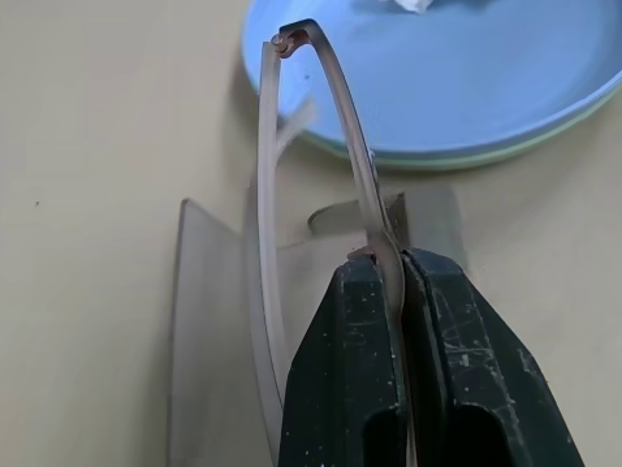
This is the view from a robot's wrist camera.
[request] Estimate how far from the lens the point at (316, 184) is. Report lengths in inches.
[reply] 8.9
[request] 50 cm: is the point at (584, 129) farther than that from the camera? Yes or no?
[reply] no
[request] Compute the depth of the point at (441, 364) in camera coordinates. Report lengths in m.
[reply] 0.066
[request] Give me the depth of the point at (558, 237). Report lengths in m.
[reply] 0.190
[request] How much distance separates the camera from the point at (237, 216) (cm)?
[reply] 23.1
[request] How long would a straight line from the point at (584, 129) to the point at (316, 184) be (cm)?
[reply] 11.4
